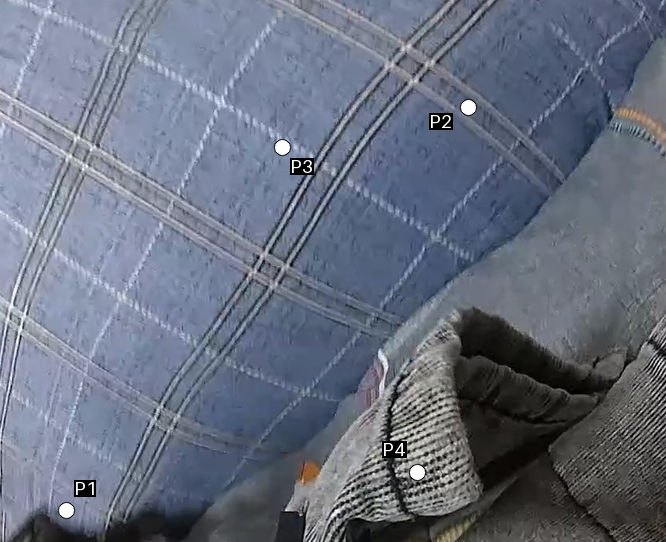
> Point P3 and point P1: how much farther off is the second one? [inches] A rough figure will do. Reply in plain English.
The depth of point P1 minus the depth of point P3 comes out to 4 inches.
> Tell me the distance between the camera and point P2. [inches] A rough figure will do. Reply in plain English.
Relative to the camera, point P2 sits at a depth of 11 inches.
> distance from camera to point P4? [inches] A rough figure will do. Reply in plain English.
Point P4 lies at roughly 3 inches from the camera.
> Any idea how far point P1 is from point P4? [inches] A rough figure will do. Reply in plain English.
The vector from point P1 to point P4 has a length of 18 inches.
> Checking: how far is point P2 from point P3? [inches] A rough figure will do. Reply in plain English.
The Euclidean distance from point P2 to point P3 measures 4 inches.
